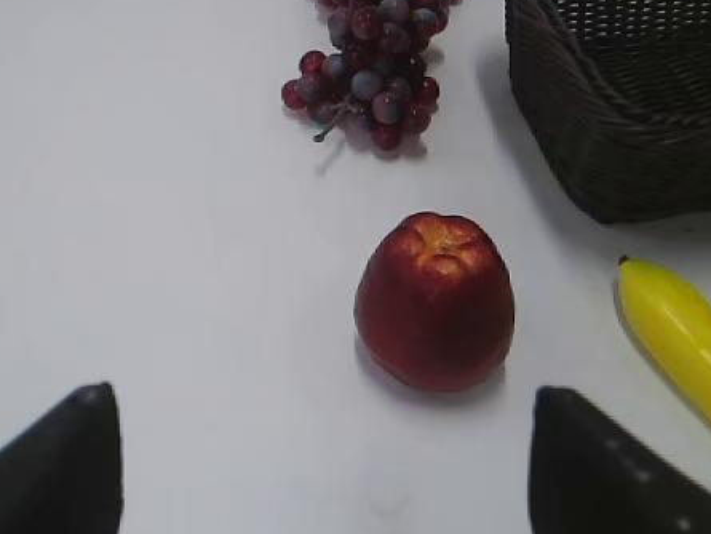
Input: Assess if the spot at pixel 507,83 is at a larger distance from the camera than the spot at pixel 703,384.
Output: yes
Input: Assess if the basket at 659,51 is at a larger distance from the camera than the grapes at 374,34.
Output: yes
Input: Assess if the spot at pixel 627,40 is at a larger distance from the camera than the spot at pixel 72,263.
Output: yes
